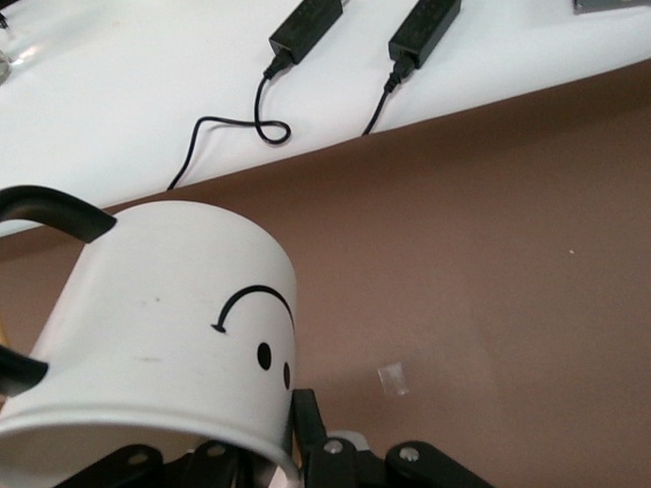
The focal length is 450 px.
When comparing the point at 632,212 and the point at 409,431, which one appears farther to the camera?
the point at 632,212

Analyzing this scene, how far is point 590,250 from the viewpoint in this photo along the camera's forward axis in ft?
1.444

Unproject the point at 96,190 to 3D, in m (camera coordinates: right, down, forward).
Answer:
(-0.320, -0.075, 0.612)

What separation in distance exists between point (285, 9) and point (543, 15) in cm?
35.3

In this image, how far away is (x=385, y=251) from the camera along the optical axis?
48.4cm

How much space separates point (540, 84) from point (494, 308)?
0.284m

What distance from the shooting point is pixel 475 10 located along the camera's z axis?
588 millimetres

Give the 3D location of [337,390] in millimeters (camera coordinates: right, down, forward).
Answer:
(12, 146, 442)

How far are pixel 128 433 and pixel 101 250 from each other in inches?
2.69

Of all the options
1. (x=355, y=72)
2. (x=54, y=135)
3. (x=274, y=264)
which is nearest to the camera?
(x=274, y=264)

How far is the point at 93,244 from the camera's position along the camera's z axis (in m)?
0.151

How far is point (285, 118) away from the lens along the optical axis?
0.587 meters

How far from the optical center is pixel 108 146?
63.7cm

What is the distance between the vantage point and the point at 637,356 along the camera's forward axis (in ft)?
1.309

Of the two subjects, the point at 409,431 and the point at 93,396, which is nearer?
the point at 93,396

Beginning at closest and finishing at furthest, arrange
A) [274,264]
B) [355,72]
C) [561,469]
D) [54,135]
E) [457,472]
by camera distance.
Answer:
1. [457,472]
2. [274,264]
3. [561,469]
4. [355,72]
5. [54,135]

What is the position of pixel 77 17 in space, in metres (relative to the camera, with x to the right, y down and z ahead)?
(-0.431, -0.393, 0.759)

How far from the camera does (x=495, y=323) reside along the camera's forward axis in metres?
0.434

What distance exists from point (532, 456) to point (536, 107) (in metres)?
0.366

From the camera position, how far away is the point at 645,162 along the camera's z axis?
1.508 ft

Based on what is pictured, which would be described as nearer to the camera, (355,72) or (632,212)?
(632,212)

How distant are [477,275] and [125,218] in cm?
37.7

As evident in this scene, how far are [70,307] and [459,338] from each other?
0.376 m
